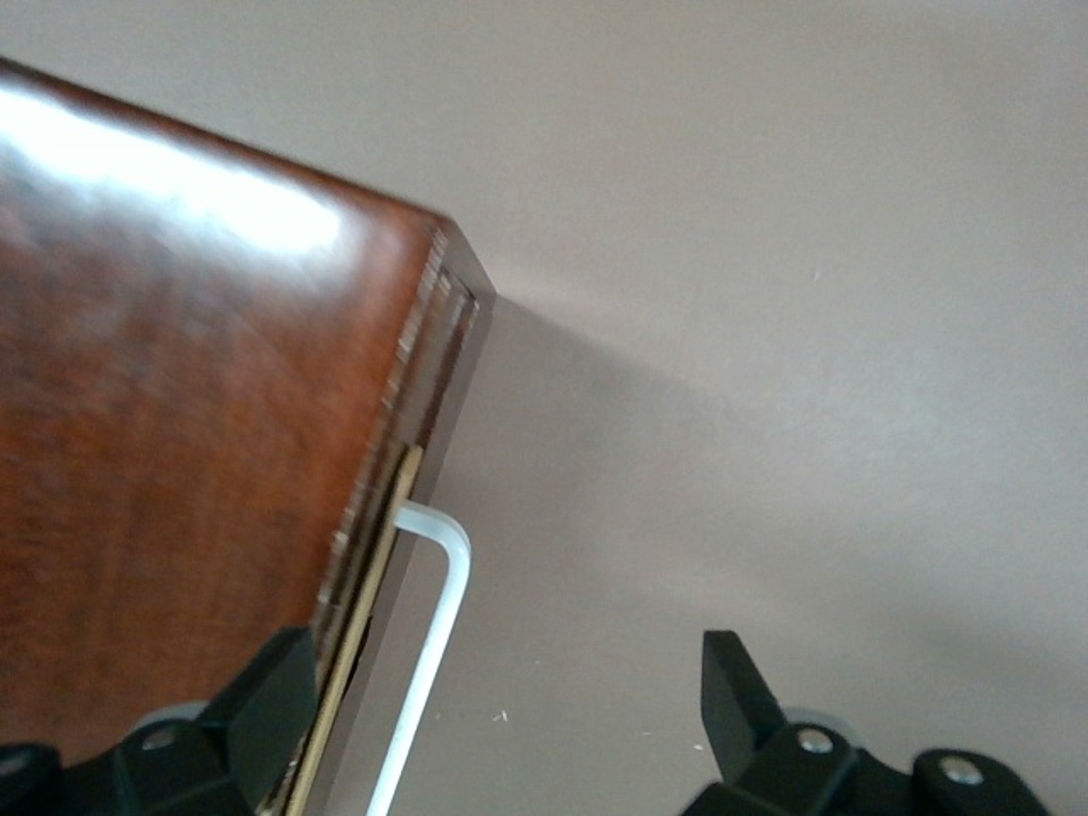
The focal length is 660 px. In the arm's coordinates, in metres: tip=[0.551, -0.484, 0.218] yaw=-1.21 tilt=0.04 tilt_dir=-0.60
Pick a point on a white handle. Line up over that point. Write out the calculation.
White handle: pixel (417, 519)
Going straight down, the gripper lands at: (519, 498)
Offset right in the image ≈ -0.033 m
Offset up in the image ≈ 0.023 m (as if seen from straight overhead; perspective puts the point's pixel below the landing spot)
Image right, in the arm's axes = (cos(yaw), sin(yaw)) = (cos(-1.21), sin(-1.21)) = (0.353, -0.936)
Image up, in the arm's axes = (-sin(yaw), cos(yaw)) = (0.936, 0.353)
Move = offset right * image right + offset up * image up = -0.033 * (0.353, -0.936) + 0.023 * (0.936, 0.353) = (0.010, 0.039) m
Goal = tip + move = (0.551, -0.484) + (0.010, 0.039) = (0.561, -0.445) m
Length of the move = sqrt(0.010^2 + 0.039^2) = 0.040 m
Lined up before the move (within 0.02 m)? 0.040 >= 0.02, so no
